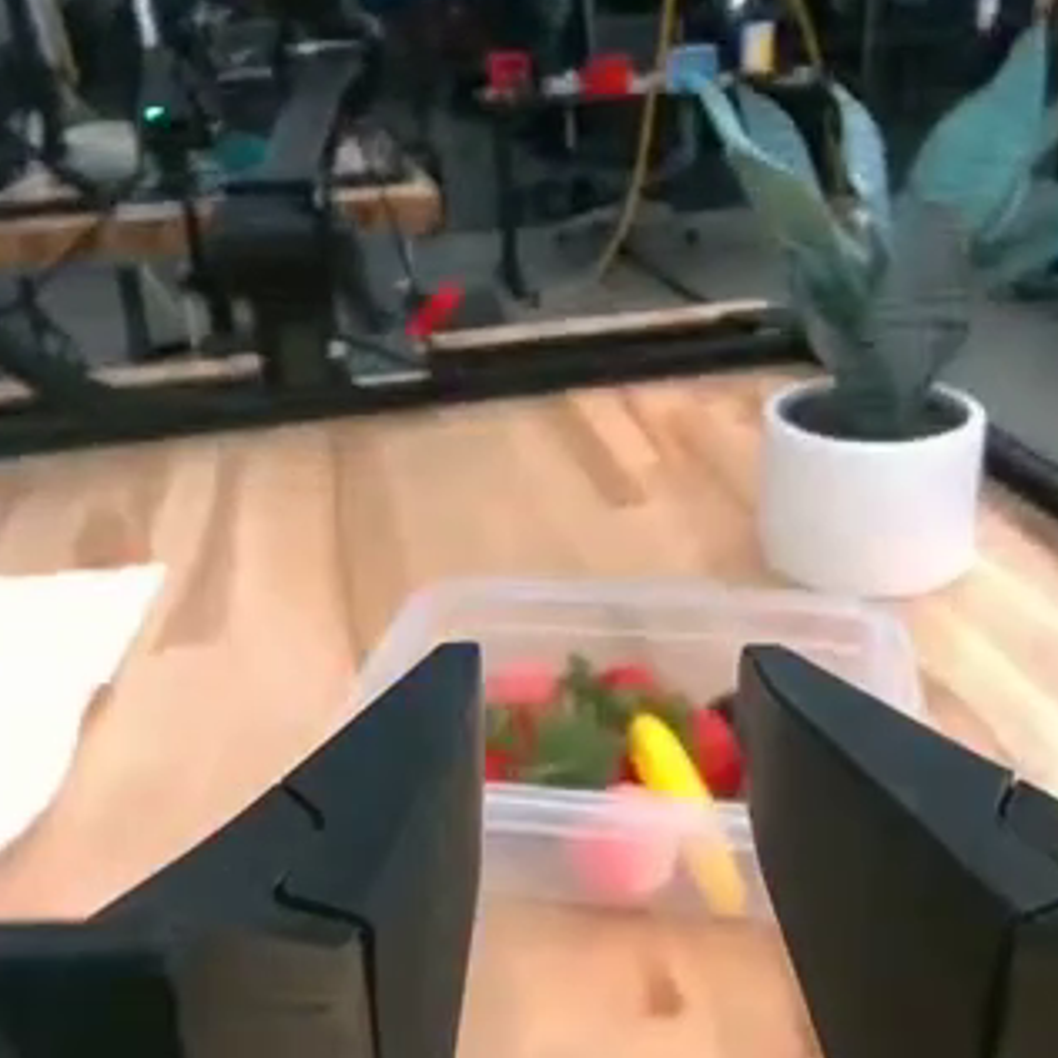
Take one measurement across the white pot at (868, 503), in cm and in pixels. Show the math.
Physical size ≈ 9.9 cm
Edge pixels: (762, 481), (979, 498)
Apparent size = √((979 - 762)² + (498 - 481)²) = 218 px
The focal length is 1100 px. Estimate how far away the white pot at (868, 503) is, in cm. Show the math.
Distance = focal length × physical size / apparent size = 1100 × 9.9 / 218 = 50.0 cm
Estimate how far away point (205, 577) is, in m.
0.540
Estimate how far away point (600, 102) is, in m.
4.639
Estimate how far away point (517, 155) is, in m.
4.700
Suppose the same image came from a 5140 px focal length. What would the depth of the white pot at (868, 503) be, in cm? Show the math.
Distance = focal length × physical size / apparent size = 5140 × 9.9 / 218 = 233.4 cm
